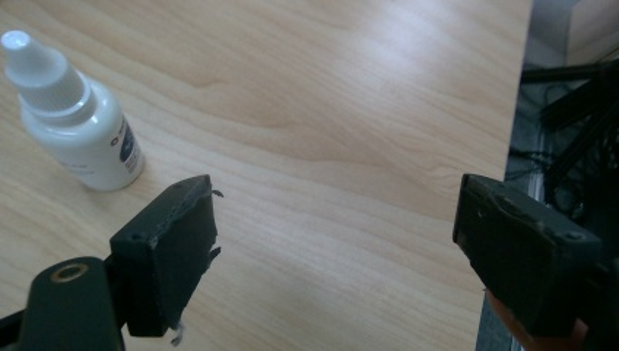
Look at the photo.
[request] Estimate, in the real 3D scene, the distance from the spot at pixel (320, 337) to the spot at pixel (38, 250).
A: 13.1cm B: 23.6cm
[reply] A
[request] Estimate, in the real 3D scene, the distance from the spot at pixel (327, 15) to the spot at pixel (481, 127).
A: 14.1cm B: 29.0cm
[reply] A
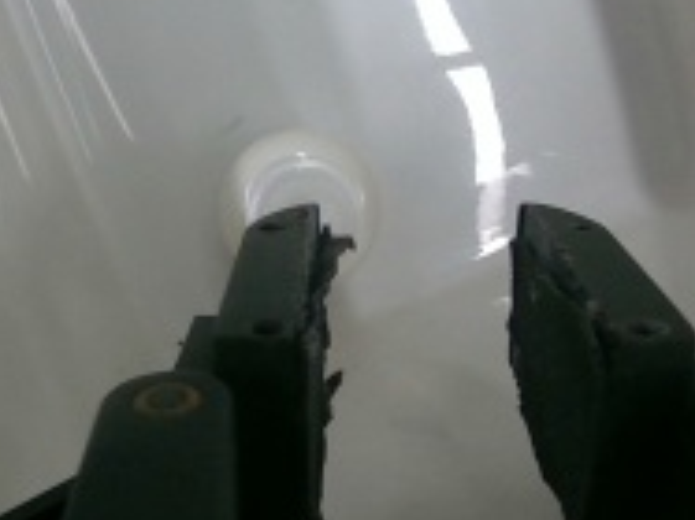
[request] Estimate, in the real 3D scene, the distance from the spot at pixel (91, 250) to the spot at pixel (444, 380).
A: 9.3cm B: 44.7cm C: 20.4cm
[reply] A
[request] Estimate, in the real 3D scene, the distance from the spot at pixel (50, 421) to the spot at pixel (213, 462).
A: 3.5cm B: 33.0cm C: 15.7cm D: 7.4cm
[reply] C
